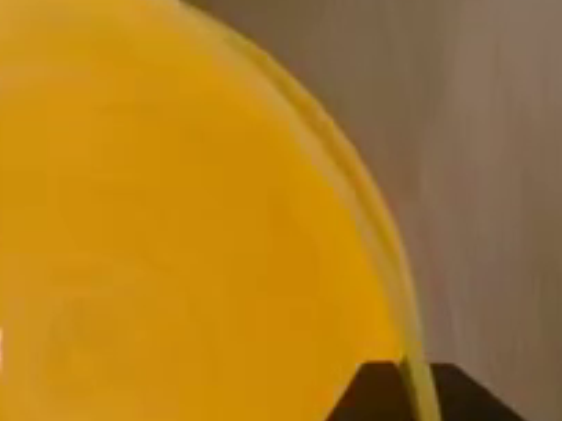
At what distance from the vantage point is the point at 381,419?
0.276 ft

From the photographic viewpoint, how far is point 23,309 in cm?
15.5

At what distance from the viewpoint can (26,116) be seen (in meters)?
0.14

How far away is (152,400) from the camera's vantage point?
0.15 m

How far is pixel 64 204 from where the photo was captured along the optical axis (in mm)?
151

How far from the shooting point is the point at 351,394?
9.2 centimetres

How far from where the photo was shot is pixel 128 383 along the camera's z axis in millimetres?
154

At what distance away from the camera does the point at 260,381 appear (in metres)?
0.15
